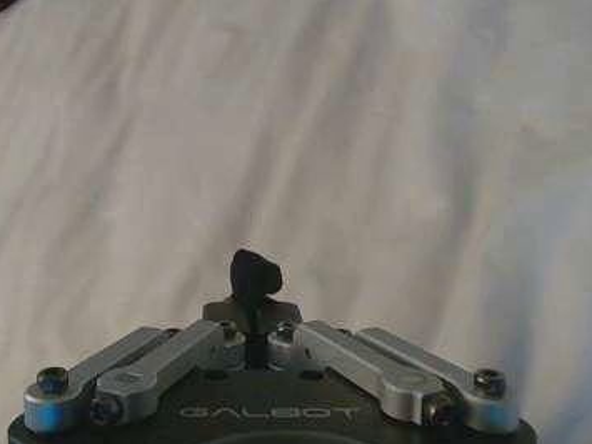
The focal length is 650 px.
farther item, the point at <514, 194> vs the point at <10, 77>: the point at <10, 77>
the point at <10, 77> / the point at <9, 257> distance: 48 cm
the point at <204, 184> depth estimate: 49 cm
sensor-to-point at <9, 257> distance: 58 cm
farther from viewpoint the point at <437, 242> vs the point at <556, 4>: the point at <556, 4>
estimated depth of the point at <459, 346>: 32 cm
point-to-point distance the point at <437, 242>–the point at <556, 4>: 18 cm
